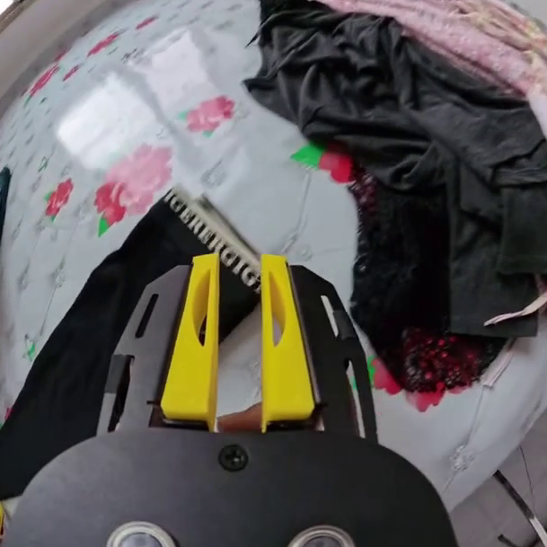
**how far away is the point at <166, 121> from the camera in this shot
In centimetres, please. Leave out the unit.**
32.1

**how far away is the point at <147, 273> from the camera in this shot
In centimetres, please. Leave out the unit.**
25.4

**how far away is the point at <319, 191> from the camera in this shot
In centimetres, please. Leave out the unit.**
25.9

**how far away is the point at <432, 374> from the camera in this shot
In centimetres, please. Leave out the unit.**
20.3

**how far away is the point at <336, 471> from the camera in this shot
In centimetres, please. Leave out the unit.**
4.5

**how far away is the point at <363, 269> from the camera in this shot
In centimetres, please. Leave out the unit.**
22.3

